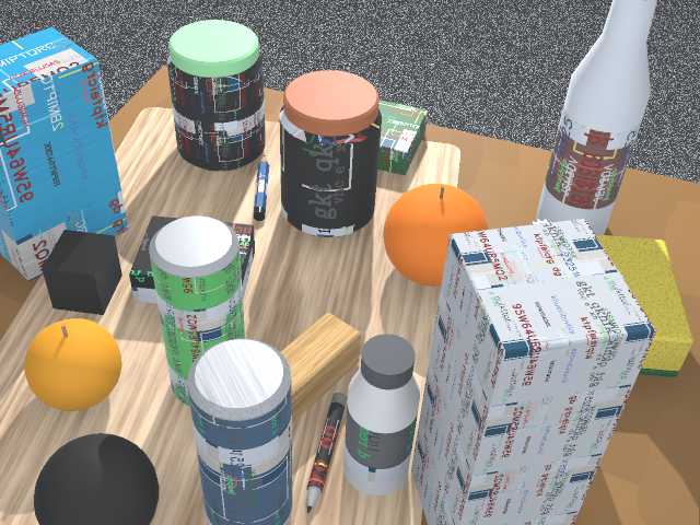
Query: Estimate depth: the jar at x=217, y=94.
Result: 71.0 centimetres.
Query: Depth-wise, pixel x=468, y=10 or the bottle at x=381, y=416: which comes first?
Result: The bottle at x=381, y=416.
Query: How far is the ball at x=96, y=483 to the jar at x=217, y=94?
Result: 36.1 centimetres.
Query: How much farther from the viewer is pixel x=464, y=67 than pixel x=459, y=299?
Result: 186.5 centimetres.
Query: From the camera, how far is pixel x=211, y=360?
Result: 43.9 centimetres.
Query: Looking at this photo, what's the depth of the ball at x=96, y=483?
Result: 46.1 centimetres.
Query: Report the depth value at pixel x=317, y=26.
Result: 240.0 centimetres.
